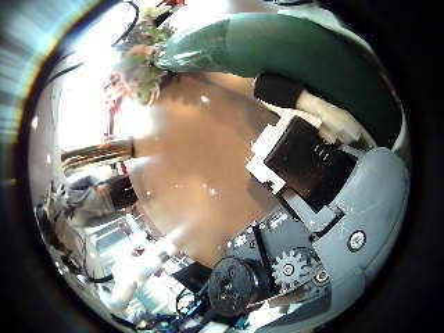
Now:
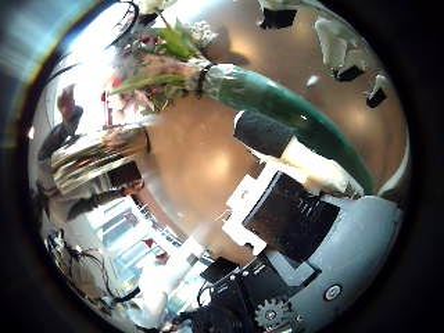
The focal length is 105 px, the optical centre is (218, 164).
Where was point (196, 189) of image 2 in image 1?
[157, 185]
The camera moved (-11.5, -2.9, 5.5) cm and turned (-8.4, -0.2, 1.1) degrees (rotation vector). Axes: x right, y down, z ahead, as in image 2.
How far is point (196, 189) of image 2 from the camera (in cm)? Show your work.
Same point in image 1: (157, 185)
Lens distortion: too large to triangulate
Depth by eye ~ 20.3 cm
